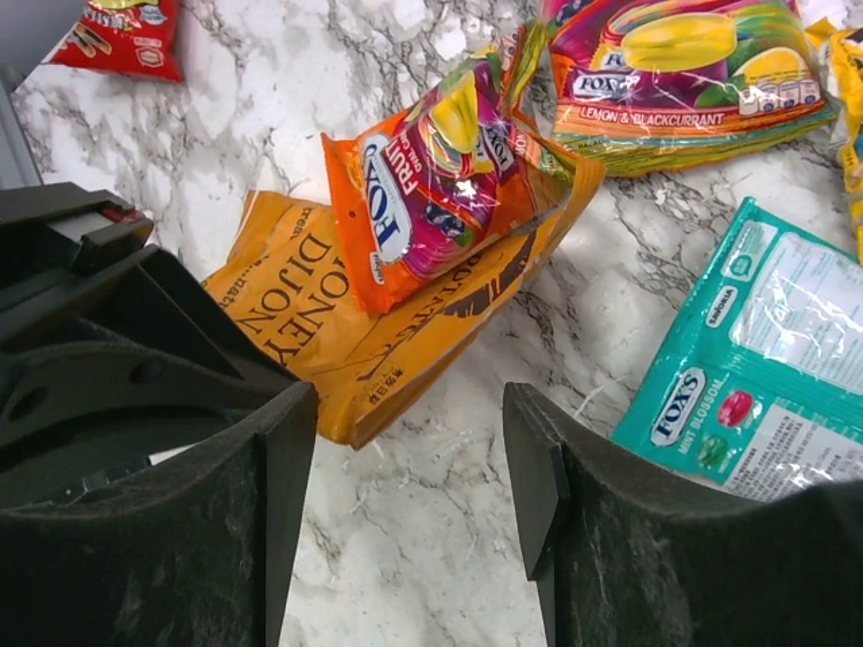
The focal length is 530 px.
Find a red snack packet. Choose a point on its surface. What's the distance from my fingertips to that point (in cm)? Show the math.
Where the fingertips would meet: at (409, 391), depth: about 14.9 cm
Red snack packet: at (124, 37), depth: about 40.6 cm
Forward = object depth - fingertip depth = 40.6 - 14.9 = 25.7 cm
Right of the fingertips: about -23.3 cm
Down from the fingertips: about -24.2 cm
Straight-line distance = sqrt(forward^2 + right^2 + down^2) = sqrt(25.7^2 + (-23.3)^2 + (-24.2)^2) = 42.3 cm
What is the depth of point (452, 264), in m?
0.30
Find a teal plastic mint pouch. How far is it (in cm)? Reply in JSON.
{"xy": [747, 405], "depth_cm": 24.2}
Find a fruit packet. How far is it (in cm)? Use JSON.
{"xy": [669, 84], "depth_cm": 26.3}
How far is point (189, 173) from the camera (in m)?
0.42
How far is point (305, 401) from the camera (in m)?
0.13
